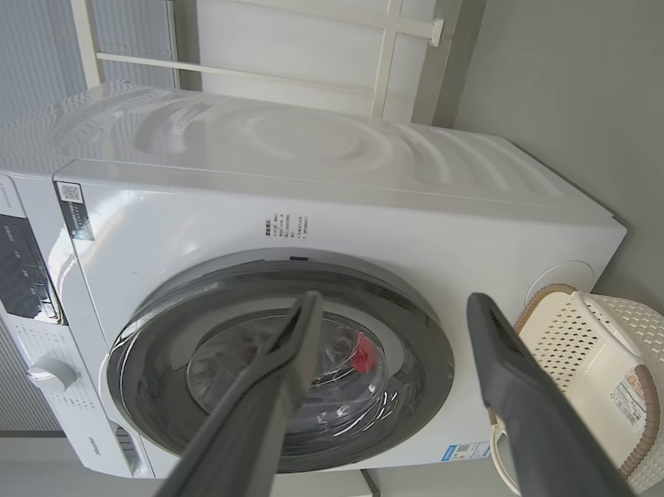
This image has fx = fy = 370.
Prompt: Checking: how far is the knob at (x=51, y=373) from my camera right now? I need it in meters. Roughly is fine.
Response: 0.46 meters

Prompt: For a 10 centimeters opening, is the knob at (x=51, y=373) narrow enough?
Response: yes

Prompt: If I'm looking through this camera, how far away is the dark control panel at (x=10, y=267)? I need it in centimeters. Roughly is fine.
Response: 40 centimeters

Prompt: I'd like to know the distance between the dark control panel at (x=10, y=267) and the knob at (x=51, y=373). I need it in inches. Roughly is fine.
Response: 6 inches

